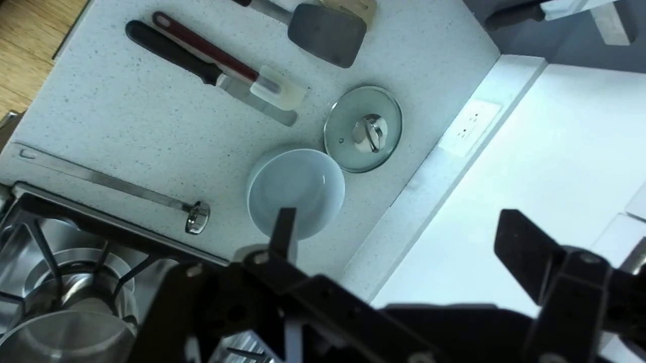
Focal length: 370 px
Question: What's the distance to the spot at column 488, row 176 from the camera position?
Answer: 691mm

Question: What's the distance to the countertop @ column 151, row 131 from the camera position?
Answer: 563mm

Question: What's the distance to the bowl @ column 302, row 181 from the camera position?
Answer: 689mm

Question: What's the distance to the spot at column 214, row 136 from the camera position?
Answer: 604mm

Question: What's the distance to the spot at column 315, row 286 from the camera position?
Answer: 94mm

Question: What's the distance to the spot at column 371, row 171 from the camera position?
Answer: 759mm

